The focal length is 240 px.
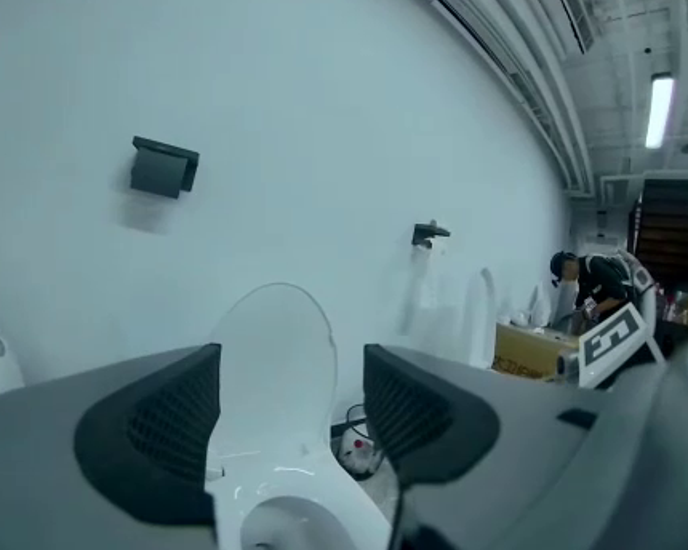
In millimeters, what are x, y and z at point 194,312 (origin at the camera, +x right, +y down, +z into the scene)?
(-450, 131, 655)

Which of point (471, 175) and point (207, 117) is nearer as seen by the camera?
point (207, 117)

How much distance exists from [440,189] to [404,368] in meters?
1.303

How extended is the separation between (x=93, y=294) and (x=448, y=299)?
5.323 ft

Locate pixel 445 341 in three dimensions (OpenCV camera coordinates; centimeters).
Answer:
(63.3, 41.7, 151.7)

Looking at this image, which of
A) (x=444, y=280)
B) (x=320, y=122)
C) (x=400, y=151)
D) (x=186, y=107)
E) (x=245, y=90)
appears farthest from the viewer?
(x=444, y=280)

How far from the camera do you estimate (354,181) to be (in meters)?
0.886

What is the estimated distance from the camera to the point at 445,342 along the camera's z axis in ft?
4.988

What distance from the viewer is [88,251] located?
1.434 ft

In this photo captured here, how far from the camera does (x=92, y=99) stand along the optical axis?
32.5 cm

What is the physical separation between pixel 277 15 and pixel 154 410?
1.110 m

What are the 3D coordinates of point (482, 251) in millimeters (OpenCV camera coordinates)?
(926, -129, 1574)

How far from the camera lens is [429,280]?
1.132m

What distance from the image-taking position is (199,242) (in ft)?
2.034

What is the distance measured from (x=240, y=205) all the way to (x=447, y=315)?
1300mm

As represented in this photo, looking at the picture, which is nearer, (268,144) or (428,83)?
(268,144)

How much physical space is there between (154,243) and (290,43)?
844mm

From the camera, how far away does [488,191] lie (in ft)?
4.985

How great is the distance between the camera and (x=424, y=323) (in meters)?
1.335

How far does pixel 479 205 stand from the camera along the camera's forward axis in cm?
146.0

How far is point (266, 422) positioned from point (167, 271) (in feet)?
1.615

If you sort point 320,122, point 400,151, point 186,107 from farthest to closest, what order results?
point 400,151 → point 320,122 → point 186,107

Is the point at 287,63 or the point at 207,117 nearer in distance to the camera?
the point at 207,117
